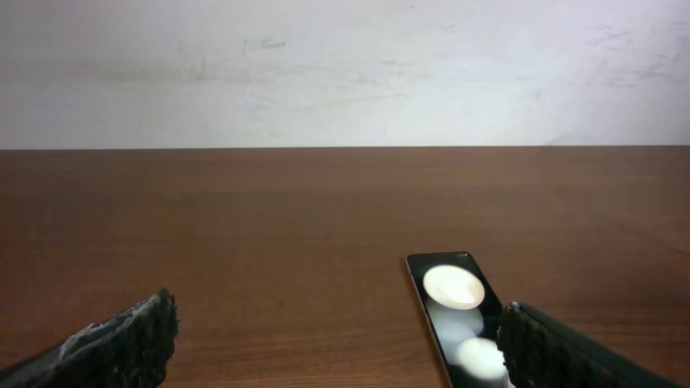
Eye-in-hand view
> Relative to the hand, does the phone @ (464, 328) fall on the left or right?
right
> up or down, gripper frame, gripper line to the phone @ (464, 328), how far
(in cm) No need to be exact. Positive means up.
-15
> What's the remaining forward stroke to the phone @ (464, 328), in cm? No need to be exact.
14
